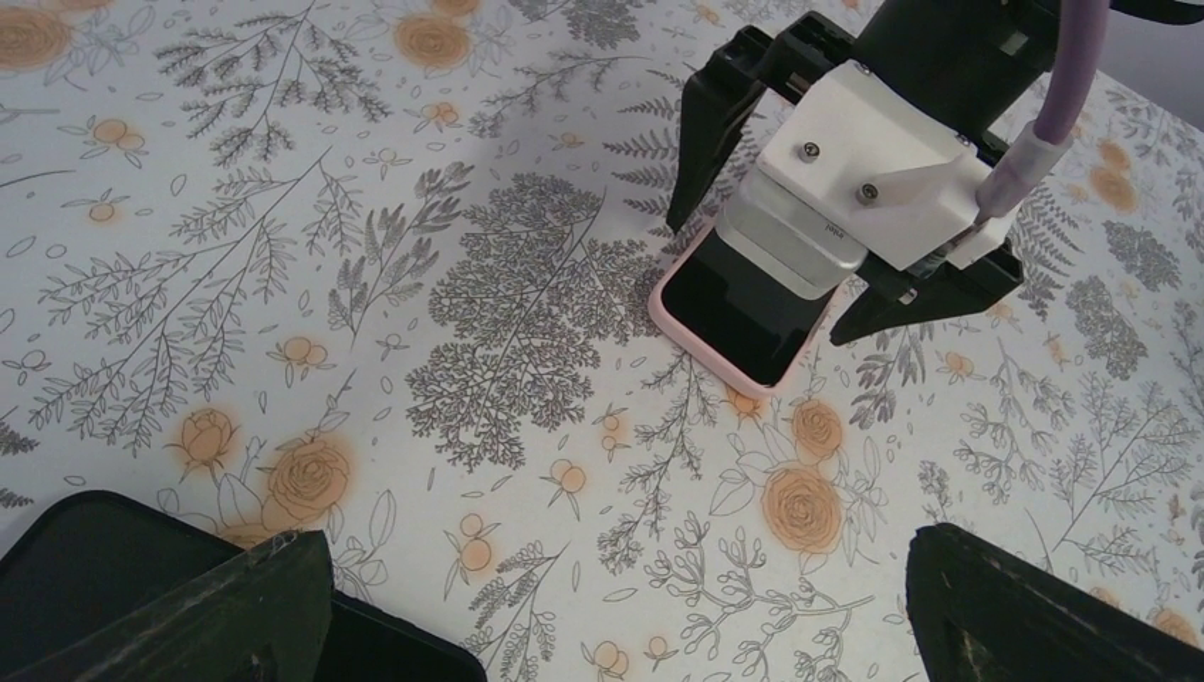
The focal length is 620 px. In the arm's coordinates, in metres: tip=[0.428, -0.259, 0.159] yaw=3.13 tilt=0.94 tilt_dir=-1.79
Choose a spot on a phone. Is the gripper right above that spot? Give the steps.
Phone: pixel (741, 323)
Where the gripper would land: (507, 616)
Gap right in the picture ~ 0.102 m
Gap up in the picture ~ 0.127 m
Picture right, in the arm's axes = (cos(yaw), sin(yaw)) = (cos(3.13), sin(3.13)) = (-1.000, 0.012)
Picture up, in the arm's axes = (-sin(yaw), cos(yaw)) = (-0.012, -1.000)
Move = gap right * picture right + gap up * picture up = 0.102 * (-1.000, 0.012) + 0.127 * (-0.012, -1.000) = (-0.104, -0.126) m
New position = tip + move = (0.428, -0.259) + (-0.104, -0.126) = (0.324, -0.385) m
Length of the move = sqrt((-0.104)**2 + (-0.126)**2) = 0.163 m
Lined up (within 0.02 m)? 0.163 >= 0.02, so no
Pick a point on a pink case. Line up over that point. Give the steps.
Pink case: pixel (733, 377)
Where the gripper would land: (507, 616)
Gap right in the picture ~ 0.096 m
Gap up in the picture ~ 0.101 m
Picture right, in the arm's axes = (cos(yaw), sin(yaw)) = (cos(3.13), sin(3.13)) = (-1.000, 0.012)
Picture up, in the arm's axes = (-sin(yaw), cos(yaw)) = (-0.012, -1.000)
Move = gap right * picture right + gap up * picture up = 0.096 * (-1.000, 0.012) + 0.101 * (-0.012, -1.000) = (-0.097, -0.100) m
New position = tip + move = (0.428, -0.259) + (-0.097, -0.100) = (0.331, -0.359) m
Length of the move = sqrt((-0.097)**2 + (-0.100)**2) = 0.139 m
Lined up to begin with (within 0.02 m)? 0.139 >= 0.02, so no
